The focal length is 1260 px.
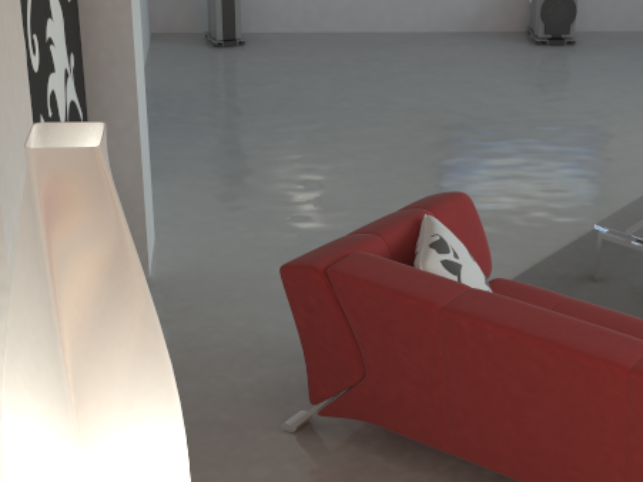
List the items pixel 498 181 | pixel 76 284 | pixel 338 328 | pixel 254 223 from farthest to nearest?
pixel 498 181
pixel 254 223
pixel 338 328
pixel 76 284

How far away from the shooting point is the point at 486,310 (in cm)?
363

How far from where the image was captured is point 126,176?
17.1ft

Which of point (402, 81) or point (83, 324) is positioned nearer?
point (83, 324)

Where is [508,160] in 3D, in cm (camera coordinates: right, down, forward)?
(99, -43, 667)

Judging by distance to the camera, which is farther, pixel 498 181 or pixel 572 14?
pixel 572 14

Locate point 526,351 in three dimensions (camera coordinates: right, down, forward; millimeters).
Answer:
(576, 310, 3514)

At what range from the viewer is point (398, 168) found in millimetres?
6555

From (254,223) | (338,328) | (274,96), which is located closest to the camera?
(338,328)

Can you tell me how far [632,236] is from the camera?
5.13 m

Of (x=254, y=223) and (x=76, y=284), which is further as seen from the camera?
(x=254, y=223)

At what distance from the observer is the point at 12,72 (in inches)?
93.7

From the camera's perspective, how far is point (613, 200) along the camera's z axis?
6.20 meters

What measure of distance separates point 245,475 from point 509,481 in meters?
0.86

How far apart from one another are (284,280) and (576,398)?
3.35 ft

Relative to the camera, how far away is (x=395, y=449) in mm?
4270

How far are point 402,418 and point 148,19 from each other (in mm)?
5167

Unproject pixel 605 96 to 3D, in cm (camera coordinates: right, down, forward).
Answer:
(173, -89, 764)

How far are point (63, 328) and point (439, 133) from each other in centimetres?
523

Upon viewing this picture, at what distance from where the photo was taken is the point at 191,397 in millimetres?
4580

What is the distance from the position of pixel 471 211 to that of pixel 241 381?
1.05 metres

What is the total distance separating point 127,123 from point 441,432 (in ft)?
6.47

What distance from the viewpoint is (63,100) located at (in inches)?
175
